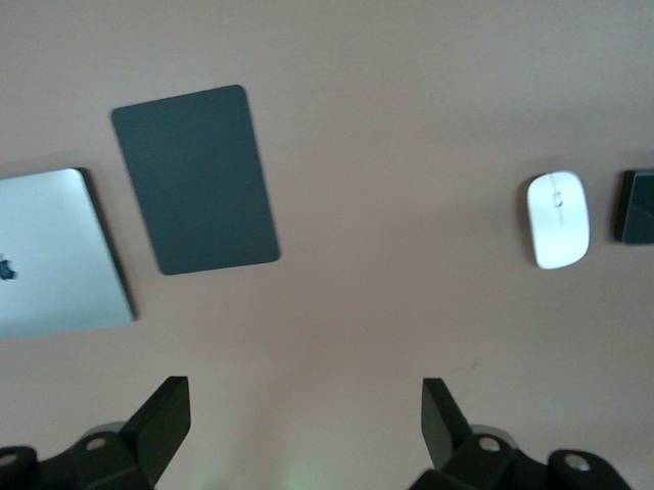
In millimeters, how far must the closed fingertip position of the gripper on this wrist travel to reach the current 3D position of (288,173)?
332

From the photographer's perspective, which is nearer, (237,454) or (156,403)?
(156,403)

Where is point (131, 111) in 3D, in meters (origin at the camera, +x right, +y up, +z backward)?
(-0.226, 0.156, -0.446)

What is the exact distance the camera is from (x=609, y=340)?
0.503 metres

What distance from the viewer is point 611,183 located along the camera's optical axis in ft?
1.438

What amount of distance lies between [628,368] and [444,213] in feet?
1.078

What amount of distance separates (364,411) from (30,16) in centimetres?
62.4

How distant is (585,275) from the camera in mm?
476

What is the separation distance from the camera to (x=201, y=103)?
1.435 ft

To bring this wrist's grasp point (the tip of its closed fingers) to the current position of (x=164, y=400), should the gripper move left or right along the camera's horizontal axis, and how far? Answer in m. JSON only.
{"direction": "left", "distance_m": 0.044}

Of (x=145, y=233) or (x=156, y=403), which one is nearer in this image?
(x=156, y=403)

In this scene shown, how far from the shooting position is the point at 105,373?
573 millimetres

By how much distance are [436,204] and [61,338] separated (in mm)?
544

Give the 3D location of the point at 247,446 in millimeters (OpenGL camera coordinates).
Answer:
(-126, -302, -602)

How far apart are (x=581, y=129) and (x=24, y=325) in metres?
0.744

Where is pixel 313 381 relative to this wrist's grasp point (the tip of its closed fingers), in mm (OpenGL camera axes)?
(-13, -122, -389)

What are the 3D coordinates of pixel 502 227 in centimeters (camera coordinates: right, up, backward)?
(20.2, 2.6, -46.4)

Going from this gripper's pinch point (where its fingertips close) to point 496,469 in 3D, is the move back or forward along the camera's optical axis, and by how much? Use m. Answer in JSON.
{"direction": "back", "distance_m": 0.069}

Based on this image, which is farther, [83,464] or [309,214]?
[309,214]

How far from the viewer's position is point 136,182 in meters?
0.473

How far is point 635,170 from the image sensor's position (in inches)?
16.64

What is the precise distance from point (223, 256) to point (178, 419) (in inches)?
14.53

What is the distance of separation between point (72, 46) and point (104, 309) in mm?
319

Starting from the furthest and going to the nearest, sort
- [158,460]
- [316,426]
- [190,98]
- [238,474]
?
[238,474] > [316,426] > [190,98] > [158,460]

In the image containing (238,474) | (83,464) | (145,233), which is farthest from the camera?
(238,474)

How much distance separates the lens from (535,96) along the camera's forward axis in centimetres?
41.5

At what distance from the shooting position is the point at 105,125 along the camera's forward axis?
454mm
